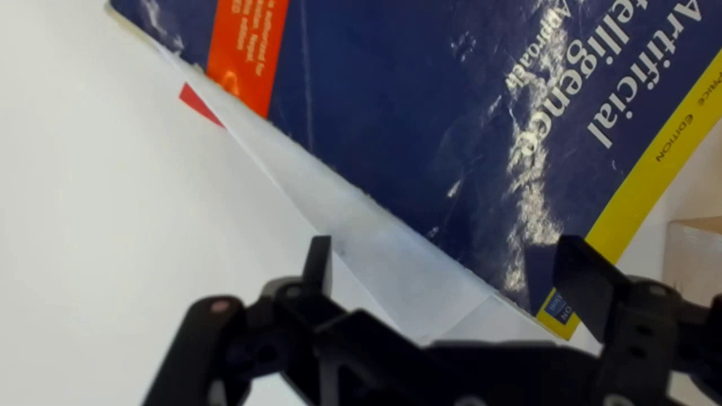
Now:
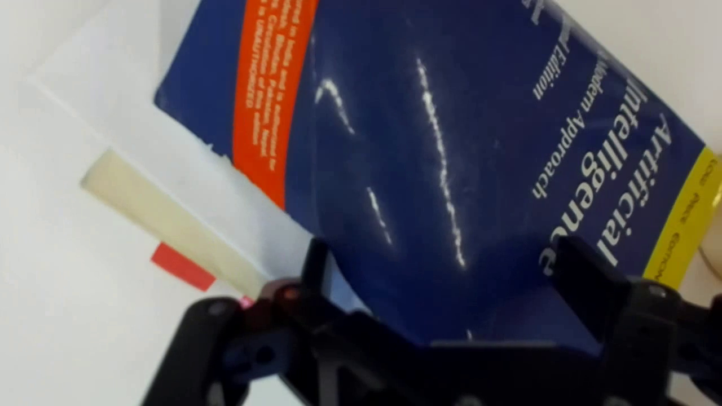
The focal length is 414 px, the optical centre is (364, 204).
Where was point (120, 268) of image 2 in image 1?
[160, 89]
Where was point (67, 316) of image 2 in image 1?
[113, 130]
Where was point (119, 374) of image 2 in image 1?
[164, 189]
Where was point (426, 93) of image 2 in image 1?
out of view
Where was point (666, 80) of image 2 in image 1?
out of view
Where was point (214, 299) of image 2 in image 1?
on the gripper
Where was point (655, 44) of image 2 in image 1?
out of view
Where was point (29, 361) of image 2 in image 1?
[82, 168]
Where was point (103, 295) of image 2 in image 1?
[145, 114]
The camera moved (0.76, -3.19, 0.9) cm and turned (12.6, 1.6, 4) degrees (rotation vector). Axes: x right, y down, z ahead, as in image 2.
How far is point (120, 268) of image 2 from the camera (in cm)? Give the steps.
Match in image 1: (160, 89)
Lens distortion: small
With the camera's turn undone = (160, 89) rotated by (-12.6, -1.6, -4) degrees = (148, 196)
Parallax in y = 196 − 268 = -72 px
Pixels from centre = 196 − 204 = -8 px
Depth = (focal length × move down − pixels from centre × move ahead) / parallax = (414 × (-3.19) − (-8) × 0.9) / (-72) = (-1320.66 − (-7.2)) / (-72) = -1313.46 / (-72) = 18.2 cm
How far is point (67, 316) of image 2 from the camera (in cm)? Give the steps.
Match in image 1: (113, 130)
Lens distortion: small
With the camera's turn undone = (113, 130) rotated by (-12.6, -1.6, -4) degrees = (98, 239)
Parallax in y = 239 − 316 = -77 px
Pixels from centre = 239 − 204 = 35 px
Depth = (focal length × move down − pixels from centre × move ahead) / parallax = (414 × (-3.19) − 35 × 0.9) / (-77) = (-1320.66 − 31.5) / (-77) = -1352.16 / (-77) = 17.6 cm
